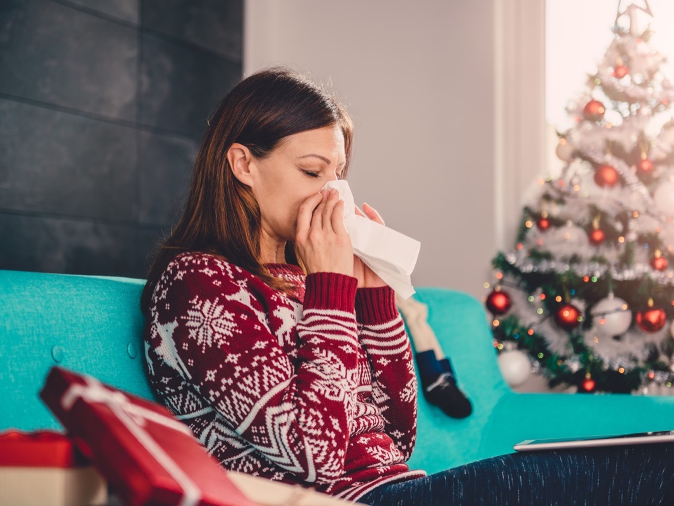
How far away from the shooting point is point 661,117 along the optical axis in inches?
120

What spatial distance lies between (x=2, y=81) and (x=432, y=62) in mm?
2007

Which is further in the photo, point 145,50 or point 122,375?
point 145,50

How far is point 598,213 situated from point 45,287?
2348 mm

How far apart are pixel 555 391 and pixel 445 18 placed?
1.92 m

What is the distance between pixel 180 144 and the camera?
3.52m

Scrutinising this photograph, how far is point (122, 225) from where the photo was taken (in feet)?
10.7

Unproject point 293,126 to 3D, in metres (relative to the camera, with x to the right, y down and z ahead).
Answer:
(-0.08, -0.22, 1.22)

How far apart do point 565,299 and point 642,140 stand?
28.4 inches

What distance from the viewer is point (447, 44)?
360cm

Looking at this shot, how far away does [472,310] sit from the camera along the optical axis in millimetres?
2016

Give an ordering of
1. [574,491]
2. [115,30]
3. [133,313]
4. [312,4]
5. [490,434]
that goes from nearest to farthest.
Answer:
1. [574,491]
2. [133,313]
3. [490,434]
4. [115,30]
5. [312,4]

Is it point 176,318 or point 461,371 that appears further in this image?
point 461,371

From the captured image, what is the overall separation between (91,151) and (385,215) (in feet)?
4.78

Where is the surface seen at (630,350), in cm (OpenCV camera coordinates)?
(116, 39, 279)

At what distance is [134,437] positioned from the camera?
1.63 ft

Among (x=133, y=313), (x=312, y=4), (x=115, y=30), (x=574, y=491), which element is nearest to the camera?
(x=574, y=491)

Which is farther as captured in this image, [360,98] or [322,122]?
[360,98]

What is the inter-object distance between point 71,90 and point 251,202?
215 cm

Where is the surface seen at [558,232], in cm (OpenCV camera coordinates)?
(91, -8, 290)

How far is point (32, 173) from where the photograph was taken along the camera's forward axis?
2926mm

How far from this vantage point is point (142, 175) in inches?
131

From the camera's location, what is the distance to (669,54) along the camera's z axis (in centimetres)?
326
